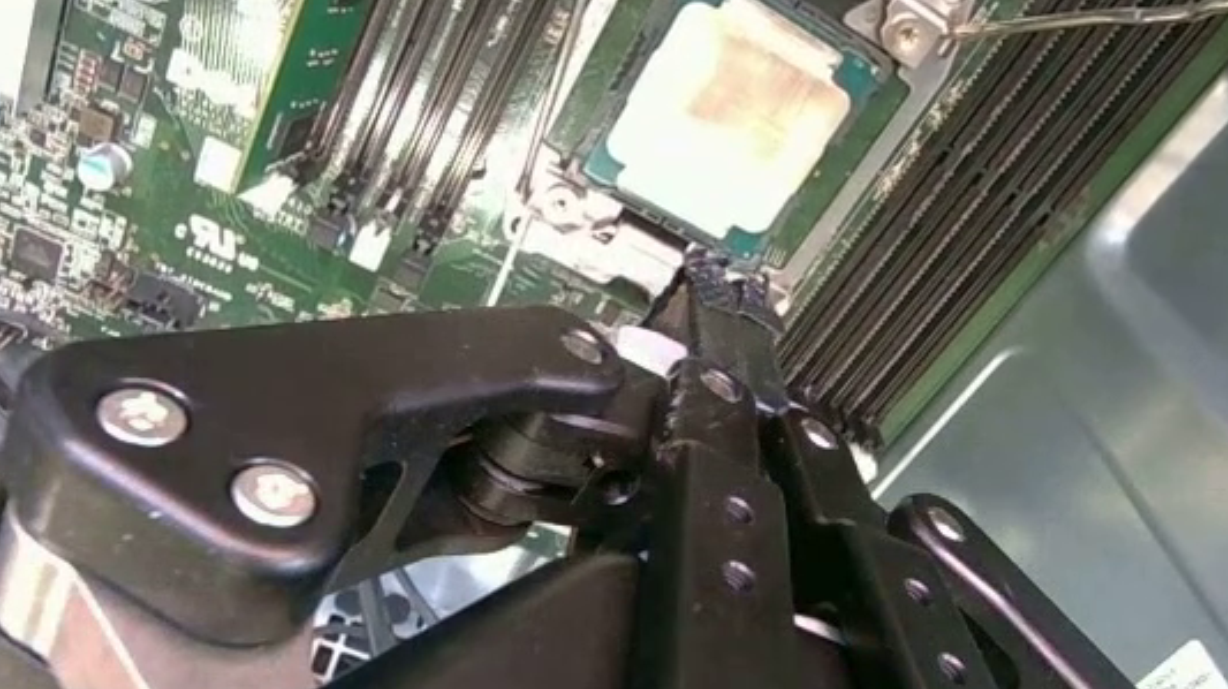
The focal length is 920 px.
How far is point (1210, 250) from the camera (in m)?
0.189
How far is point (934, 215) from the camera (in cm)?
21.5
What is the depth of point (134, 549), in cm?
6.3
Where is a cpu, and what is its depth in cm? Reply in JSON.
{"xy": [731, 111], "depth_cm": 19.8}
